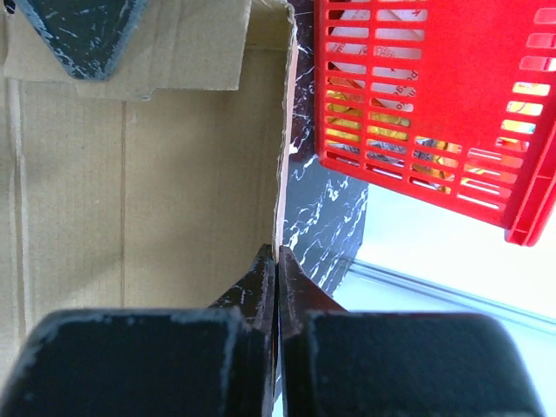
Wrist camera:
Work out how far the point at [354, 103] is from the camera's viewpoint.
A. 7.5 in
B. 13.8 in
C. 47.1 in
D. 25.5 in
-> B
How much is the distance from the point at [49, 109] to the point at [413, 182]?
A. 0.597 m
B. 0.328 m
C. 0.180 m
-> B
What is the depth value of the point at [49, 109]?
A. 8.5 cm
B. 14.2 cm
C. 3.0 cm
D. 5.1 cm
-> B
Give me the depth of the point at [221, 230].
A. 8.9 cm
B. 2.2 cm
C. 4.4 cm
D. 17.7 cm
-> D
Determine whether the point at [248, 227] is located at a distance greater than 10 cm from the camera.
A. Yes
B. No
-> A
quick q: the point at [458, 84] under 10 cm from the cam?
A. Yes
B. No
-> B
